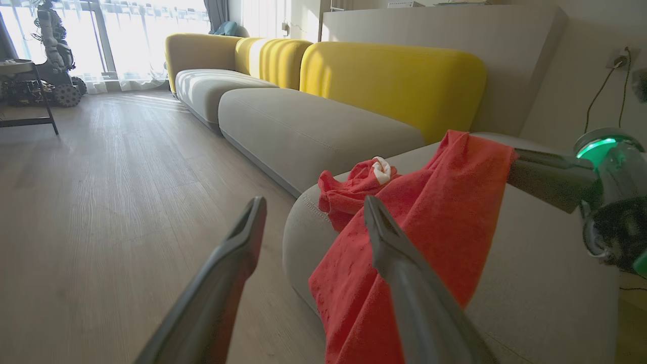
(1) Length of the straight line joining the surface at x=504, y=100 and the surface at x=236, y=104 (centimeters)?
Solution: 135.3 centimetres.
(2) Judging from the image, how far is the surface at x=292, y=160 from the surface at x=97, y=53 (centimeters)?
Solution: 345.1 centimetres.
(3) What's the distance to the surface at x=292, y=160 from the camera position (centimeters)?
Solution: 97.8 centimetres.
